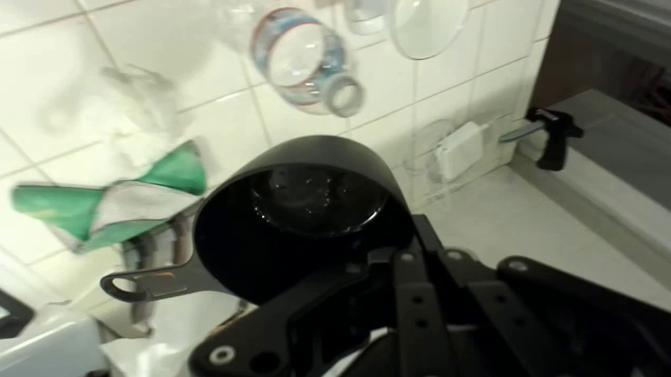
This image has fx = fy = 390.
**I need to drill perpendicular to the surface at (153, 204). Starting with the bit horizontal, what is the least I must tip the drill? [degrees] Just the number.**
67

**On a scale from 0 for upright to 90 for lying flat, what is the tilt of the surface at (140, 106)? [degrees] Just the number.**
62

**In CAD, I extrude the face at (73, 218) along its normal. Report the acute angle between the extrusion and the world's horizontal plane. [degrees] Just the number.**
83

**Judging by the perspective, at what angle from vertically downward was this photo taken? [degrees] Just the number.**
51

